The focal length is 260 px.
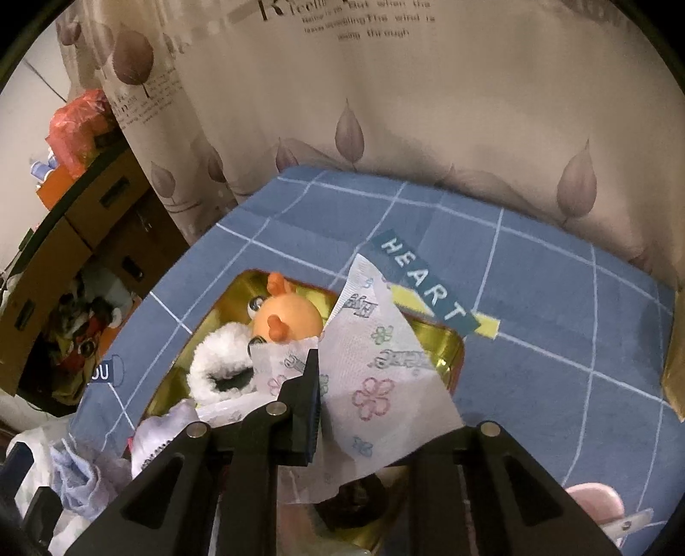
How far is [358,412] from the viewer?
7.5 centimetres

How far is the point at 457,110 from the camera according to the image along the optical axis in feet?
0.650

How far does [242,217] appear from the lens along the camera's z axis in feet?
1.058

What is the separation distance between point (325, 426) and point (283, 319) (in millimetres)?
68

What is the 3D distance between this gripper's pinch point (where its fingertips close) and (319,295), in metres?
0.060

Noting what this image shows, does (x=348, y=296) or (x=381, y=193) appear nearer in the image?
(x=348, y=296)

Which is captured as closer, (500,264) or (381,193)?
(500,264)

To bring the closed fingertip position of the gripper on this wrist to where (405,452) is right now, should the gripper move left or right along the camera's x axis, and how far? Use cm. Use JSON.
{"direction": "right", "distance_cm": 1.7}

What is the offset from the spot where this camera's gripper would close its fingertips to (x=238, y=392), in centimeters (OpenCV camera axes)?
(-6.1, 2.3, 0.9)

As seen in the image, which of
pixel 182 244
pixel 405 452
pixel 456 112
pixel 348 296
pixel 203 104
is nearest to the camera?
pixel 405 452

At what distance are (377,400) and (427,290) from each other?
0.159 metres

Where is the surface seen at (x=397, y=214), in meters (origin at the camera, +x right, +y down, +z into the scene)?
(0.062, -0.084, 0.277)

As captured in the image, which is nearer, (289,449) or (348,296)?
(289,449)

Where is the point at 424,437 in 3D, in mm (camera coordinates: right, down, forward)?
(23, 40, 61)

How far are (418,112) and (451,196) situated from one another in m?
0.106

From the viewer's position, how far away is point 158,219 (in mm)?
611

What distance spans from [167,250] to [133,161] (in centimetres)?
30.7

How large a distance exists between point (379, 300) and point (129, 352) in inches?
11.76

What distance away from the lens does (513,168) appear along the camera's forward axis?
210 mm

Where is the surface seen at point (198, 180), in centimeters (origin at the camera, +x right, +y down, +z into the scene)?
(-32.2, -25.1, 49.4)

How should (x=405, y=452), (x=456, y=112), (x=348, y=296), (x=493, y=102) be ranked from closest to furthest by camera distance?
(x=405, y=452), (x=348, y=296), (x=493, y=102), (x=456, y=112)

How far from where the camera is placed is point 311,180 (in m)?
0.350

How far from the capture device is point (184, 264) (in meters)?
0.285

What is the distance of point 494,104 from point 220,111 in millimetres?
381

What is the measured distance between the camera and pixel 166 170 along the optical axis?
41.1 cm

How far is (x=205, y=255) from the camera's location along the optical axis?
0.952 ft

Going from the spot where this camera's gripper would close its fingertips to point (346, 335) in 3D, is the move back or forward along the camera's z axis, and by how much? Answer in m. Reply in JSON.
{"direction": "back", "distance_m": 0.036}
